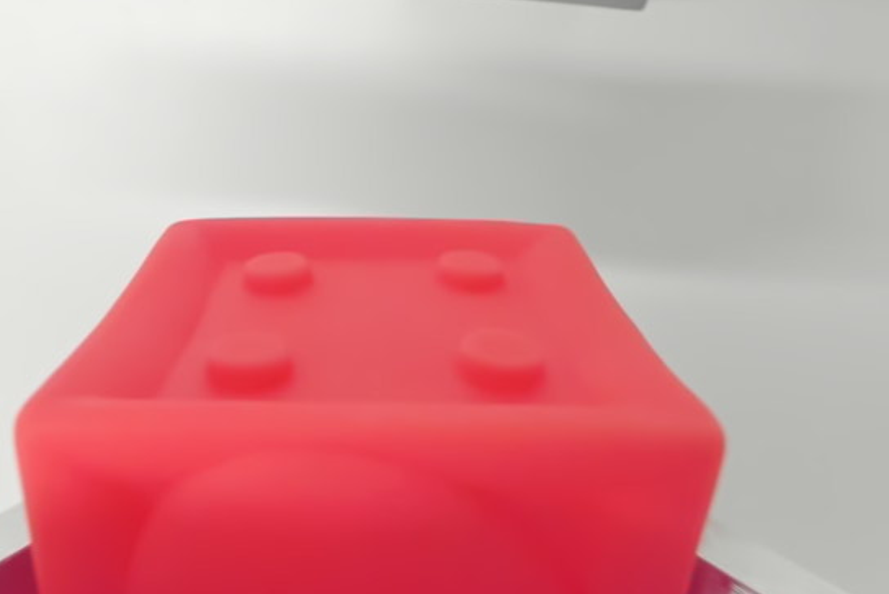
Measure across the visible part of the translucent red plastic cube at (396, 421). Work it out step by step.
Real size ≈ 5.7 cm
Edges: (20, 421), (714, 421)
Size in the image = 714 - 20 = 694 px
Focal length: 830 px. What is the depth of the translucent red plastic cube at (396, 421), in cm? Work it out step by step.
Depth = focal length * real size / size in the image = 830 * 5.7 / 694 = 6.8 cm
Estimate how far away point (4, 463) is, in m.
0.279
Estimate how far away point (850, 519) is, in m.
0.282
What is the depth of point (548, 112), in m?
0.242
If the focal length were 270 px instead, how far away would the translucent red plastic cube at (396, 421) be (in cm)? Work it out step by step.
Depth = focal length * real size / size in the image = 270 * 5.7 / 694 = 2.2 cm
